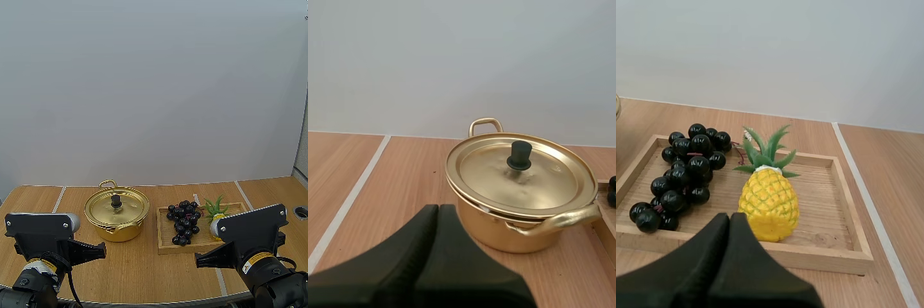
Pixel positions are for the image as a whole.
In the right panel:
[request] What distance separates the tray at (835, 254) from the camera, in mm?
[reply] 226 millimetres
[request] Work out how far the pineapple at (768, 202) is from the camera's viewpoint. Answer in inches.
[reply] 8.3 inches
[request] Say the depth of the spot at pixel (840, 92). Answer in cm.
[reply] 46.2 centimetres
